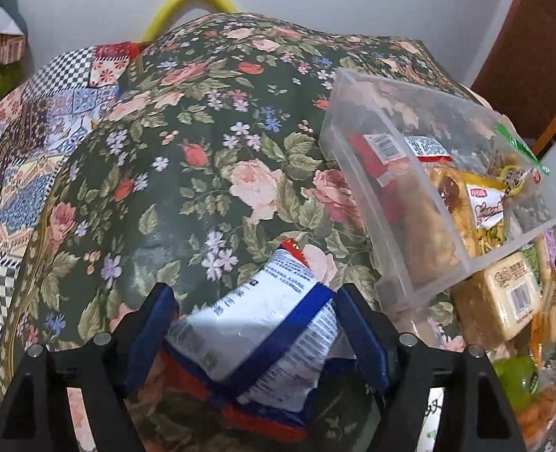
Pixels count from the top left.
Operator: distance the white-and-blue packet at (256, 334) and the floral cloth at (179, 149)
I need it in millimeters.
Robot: Approx. 136 millimeters
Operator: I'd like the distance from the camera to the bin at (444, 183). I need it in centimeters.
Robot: Approx. 14.4 centimeters
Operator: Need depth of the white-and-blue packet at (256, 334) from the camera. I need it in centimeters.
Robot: Approx. 10.0 centimeters
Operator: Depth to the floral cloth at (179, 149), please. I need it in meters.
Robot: Approx. 0.169 meters
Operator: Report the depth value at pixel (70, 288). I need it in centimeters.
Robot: Approx. 14.0 centimeters
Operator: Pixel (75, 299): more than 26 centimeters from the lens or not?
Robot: No
